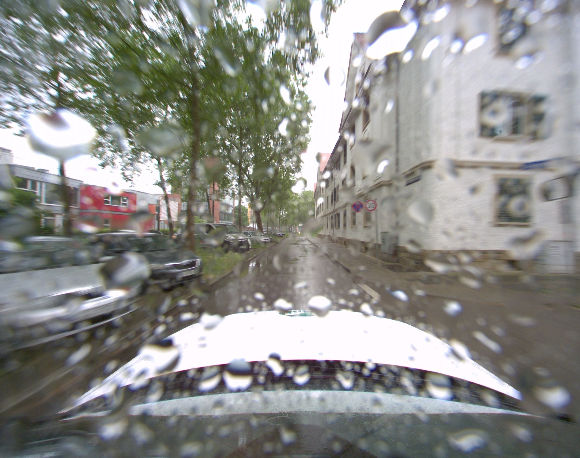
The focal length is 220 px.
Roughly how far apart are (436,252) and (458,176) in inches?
108

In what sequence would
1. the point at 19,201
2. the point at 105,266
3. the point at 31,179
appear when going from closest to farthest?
the point at 105,266
the point at 19,201
the point at 31,179

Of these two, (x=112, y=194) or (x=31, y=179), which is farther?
(x=112, y=194)

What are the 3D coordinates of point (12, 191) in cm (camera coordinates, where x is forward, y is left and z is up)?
(1918, 2487, 312)

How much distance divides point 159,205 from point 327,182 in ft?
102

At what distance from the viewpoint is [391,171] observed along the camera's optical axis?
1028 centimetres

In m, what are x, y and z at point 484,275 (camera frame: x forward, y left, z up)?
(6.50, -5.69, -1.41)

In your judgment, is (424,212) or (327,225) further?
(327,225)

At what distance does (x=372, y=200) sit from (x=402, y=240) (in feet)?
8.26

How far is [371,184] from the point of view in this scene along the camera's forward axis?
12153 mm

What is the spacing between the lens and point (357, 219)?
15.1 m

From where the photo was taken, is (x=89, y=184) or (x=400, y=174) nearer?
(x=400, y=174)

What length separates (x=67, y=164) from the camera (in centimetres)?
1188

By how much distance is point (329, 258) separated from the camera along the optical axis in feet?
36.2

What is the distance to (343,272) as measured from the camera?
756 centimetres

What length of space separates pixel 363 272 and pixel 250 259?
19.3 feet

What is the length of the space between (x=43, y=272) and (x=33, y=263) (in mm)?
229

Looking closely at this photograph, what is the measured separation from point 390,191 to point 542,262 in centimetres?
567

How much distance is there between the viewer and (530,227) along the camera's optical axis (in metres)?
7.76

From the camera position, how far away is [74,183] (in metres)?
28.3

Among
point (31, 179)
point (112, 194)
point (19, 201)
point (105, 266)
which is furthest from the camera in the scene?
point (112, 194)

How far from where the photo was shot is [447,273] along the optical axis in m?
6.75

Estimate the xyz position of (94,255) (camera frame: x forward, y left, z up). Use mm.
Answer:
(3164, 2903, -403)
